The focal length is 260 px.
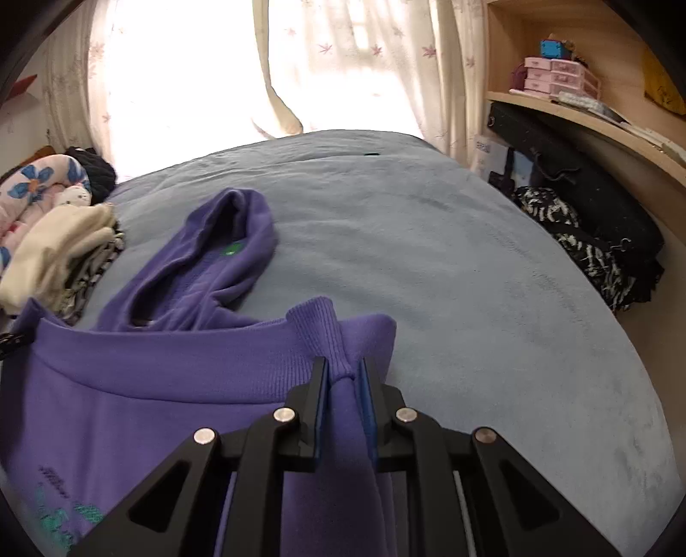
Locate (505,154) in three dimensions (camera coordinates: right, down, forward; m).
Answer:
(0.600, -0.524, 0.738)

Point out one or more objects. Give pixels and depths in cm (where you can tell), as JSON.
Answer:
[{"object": "hoodie", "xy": [150, 386], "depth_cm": 16.6}, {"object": "bed", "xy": [472, 279], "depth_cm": 28.0}, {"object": "hood", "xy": [223, 262], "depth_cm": 29.3}, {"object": "wooden shelf", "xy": [599, 124]}]

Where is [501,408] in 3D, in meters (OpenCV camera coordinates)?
(0.127, 0.092, 0.170)

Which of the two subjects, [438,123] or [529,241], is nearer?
[529,241]

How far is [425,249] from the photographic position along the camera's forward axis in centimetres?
32.6

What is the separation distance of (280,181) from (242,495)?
575mm

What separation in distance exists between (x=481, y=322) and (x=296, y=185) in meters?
0.43

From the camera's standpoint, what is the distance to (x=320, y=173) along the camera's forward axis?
0.55 metres

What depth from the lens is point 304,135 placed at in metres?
0.89

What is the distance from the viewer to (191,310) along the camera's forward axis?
9.33 inches

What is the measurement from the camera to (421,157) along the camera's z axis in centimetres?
60.9

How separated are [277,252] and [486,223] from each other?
32.6cm

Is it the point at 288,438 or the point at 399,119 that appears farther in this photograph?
the point at 399,119

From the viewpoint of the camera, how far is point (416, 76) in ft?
2.42

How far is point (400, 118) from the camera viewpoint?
88.5 cm

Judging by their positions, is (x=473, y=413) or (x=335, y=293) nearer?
(x=473, y=413)

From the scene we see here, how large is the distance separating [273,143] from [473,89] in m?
0.86

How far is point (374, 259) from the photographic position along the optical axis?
317 mm
